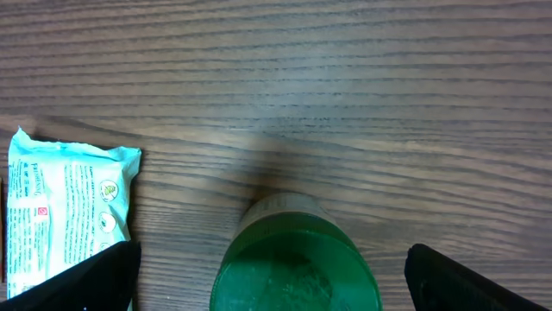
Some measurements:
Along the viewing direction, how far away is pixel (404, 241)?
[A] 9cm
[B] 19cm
B
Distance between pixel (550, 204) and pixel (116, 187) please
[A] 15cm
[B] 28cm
B
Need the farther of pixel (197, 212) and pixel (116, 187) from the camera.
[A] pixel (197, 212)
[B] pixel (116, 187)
A
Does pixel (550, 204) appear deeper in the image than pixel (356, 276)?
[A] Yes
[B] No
A
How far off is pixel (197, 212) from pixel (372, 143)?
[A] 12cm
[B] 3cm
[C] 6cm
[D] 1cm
A
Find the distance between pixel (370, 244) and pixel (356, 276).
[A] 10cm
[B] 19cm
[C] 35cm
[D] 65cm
A
